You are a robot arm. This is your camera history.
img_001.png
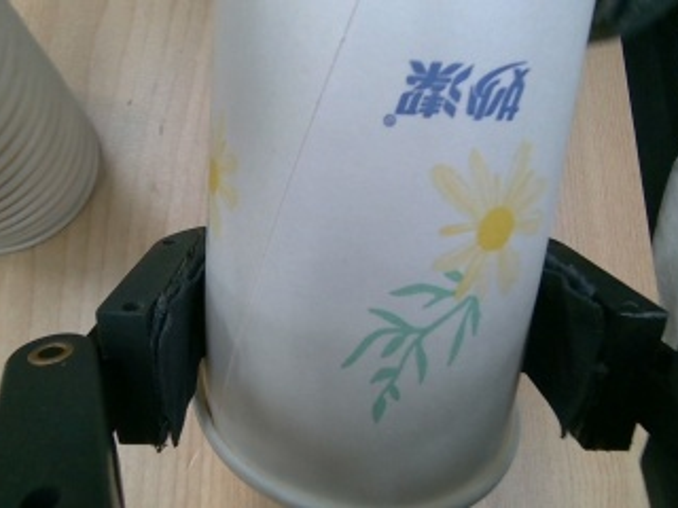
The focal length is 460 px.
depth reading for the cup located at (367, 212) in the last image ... 6.3 centimeters
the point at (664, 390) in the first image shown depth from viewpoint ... 6.9 centimeters
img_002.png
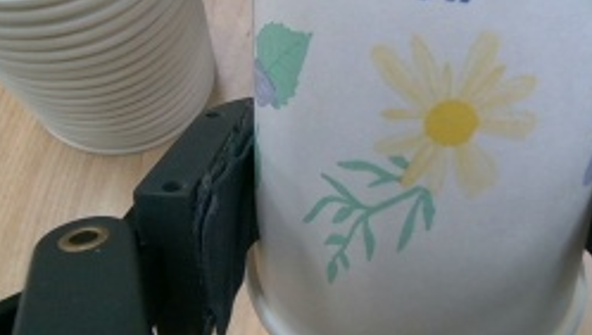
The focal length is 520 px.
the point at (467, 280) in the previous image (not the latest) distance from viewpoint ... 6.9 centimeters
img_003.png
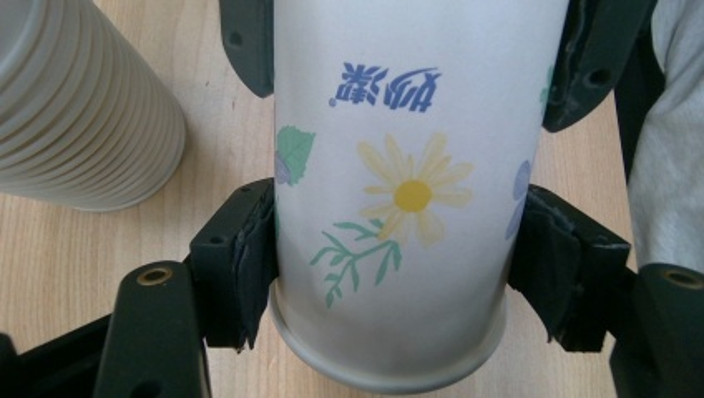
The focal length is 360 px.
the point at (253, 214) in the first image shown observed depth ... 6.8 centimeters
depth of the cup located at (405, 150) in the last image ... 5.4 centimeters
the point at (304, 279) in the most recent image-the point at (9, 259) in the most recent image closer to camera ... the point at (304, 279) in the most recent image
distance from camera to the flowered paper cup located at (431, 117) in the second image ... 6.0 centimeters
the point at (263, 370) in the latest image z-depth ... 16.0 centimeters
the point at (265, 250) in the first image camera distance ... 6.8 centimeters
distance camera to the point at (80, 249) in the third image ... 16.2 centimeters
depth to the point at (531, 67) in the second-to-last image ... 5.7 centimeters
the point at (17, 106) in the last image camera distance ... 8.8 centimeters
